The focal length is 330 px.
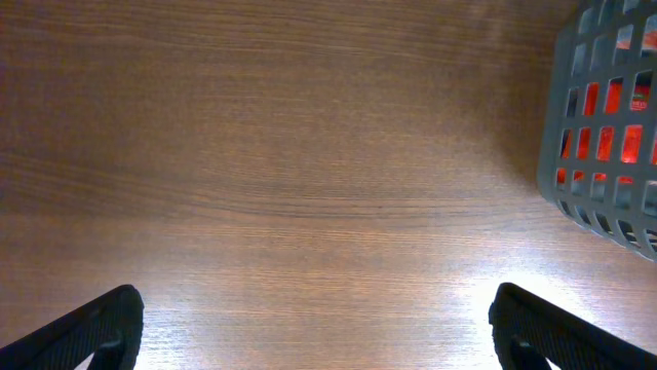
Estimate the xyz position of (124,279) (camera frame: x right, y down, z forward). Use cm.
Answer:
(-21.6, 9.8, 34.8)

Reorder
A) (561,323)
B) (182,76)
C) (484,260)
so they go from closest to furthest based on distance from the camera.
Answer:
(561,323) → (182,76) → (484,260)

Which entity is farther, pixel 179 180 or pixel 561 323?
pixel 179 180

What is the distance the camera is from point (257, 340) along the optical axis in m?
0.363

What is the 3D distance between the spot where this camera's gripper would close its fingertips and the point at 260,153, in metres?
0.259

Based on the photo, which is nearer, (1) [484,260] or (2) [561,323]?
(2) [561,323]

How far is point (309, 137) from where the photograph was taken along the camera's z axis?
13.23 inches

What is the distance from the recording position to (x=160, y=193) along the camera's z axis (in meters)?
0.337

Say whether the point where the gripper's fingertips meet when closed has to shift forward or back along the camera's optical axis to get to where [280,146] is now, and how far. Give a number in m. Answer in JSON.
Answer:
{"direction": "forward", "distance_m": 0.241}

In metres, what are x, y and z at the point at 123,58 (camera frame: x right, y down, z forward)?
(-0.199, -0.123, 0.319)

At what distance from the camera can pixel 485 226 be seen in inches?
14.03

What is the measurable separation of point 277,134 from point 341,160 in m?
0.069

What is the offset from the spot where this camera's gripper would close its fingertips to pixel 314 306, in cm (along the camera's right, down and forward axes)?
(-1.5, 9.7, 26.6)

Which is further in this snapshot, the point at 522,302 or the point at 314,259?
the point at 314,259

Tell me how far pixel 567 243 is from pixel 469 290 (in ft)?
0.391

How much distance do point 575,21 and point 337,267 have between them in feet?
1.091

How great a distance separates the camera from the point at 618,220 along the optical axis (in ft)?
0.809

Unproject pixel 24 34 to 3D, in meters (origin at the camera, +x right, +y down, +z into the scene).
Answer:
(-0.289, -0.143, 0.313)

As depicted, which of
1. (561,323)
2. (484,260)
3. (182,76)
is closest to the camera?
(561,323)

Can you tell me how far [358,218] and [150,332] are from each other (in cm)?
27.5

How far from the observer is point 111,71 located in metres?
0.320

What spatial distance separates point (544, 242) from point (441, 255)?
0.115 metres

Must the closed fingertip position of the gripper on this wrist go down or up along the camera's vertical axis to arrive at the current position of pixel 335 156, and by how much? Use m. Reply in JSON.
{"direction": "up", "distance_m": 0.063}

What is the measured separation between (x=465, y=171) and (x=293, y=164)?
0.588ft

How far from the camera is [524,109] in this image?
341 mm

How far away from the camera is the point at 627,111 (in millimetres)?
236

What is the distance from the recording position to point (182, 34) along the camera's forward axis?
12.53 inches
